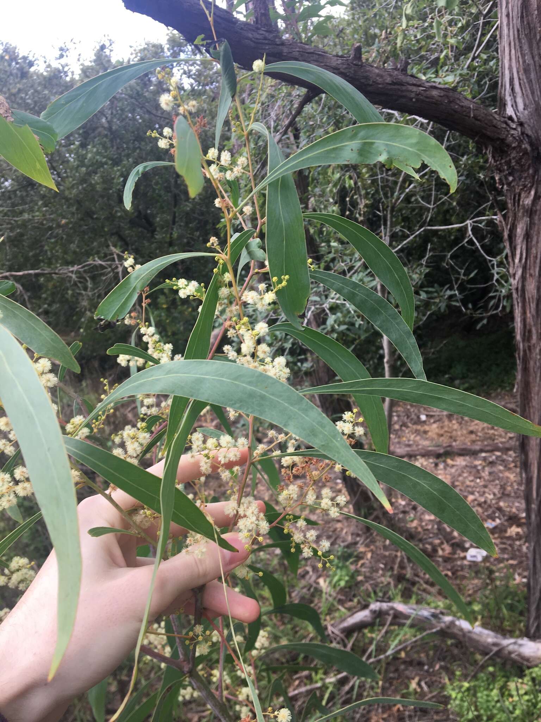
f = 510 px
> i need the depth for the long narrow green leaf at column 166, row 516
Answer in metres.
0.225 metres
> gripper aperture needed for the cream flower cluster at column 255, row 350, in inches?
1.1 inches
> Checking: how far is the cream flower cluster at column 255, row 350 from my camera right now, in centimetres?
31.3 centimetres
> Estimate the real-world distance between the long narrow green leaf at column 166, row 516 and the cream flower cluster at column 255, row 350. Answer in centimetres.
12.1 centimetres
